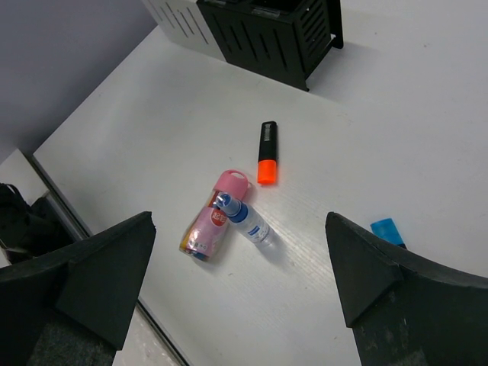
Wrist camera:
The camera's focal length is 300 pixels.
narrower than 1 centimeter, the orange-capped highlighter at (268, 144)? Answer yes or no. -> No
